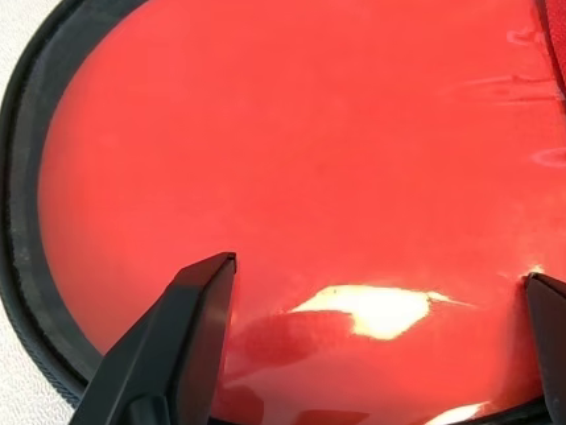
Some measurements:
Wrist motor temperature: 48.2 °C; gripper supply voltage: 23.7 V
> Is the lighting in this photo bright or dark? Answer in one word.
Bright
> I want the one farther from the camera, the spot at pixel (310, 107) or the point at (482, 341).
the spot at pixel (310, 107)
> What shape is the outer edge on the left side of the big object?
It is curved, like part of a circle or an oval.
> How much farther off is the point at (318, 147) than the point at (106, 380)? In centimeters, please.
6.9 centimetres
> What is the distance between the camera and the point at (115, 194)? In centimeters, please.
14.9 centimetres
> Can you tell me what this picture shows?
It shows a close-up of a shiny red surface with a rounded black border on a pale background, with two dark gripper fingers at the bottom and right edges.
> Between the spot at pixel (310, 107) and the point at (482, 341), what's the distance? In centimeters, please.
8.2 centimetres
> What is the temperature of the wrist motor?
The wrist motor temperature is 48.2 °C.
